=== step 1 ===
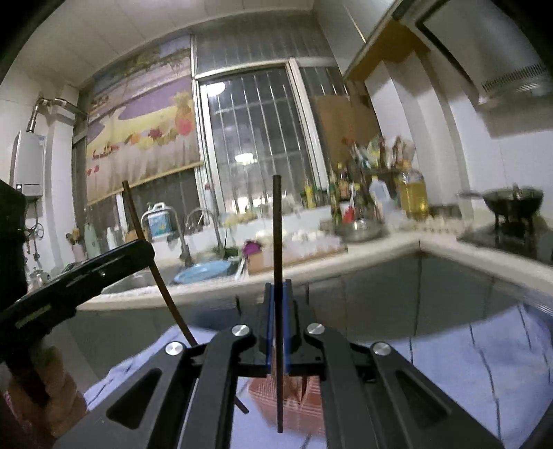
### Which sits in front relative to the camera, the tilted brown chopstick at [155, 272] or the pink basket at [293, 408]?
tilted brown chopstick

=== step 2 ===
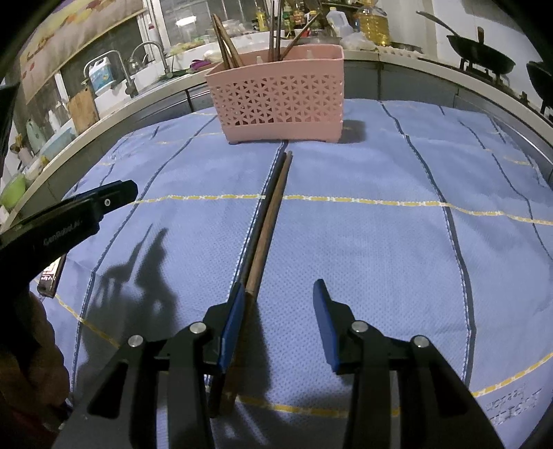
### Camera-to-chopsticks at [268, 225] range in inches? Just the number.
6.5

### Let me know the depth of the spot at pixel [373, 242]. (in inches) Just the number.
5.5

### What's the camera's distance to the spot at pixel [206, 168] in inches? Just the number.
9.2

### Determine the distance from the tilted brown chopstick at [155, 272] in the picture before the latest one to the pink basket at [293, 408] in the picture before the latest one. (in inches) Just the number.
9.3

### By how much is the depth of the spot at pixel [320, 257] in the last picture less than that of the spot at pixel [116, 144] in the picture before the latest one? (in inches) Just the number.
38.2

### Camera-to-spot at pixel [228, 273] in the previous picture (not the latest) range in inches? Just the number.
31.6

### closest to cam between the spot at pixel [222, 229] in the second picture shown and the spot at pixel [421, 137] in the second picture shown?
spot at pixel [222, 229] in the second picture shown

